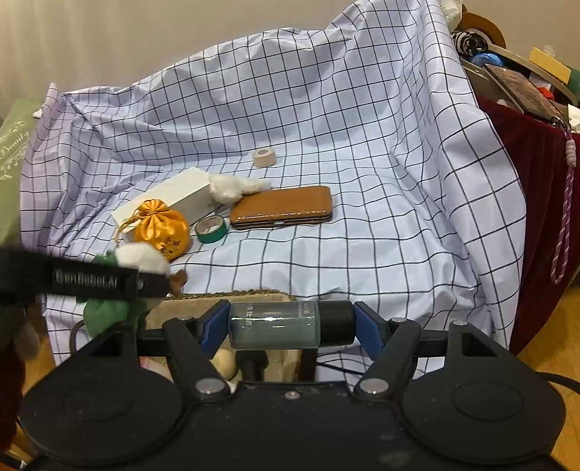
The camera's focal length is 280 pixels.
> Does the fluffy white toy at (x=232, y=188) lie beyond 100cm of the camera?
Nope.
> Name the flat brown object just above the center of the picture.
a brown leather-like wallet or case
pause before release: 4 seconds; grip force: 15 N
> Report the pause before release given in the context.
4 seconds
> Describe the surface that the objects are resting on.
They are on a rumpled white cloth with a dark checked grid pattern.
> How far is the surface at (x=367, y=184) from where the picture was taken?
44.4cm.
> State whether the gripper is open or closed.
The gripper is closed around a clear jar with a dark lid, so its fingers are held apart by it.
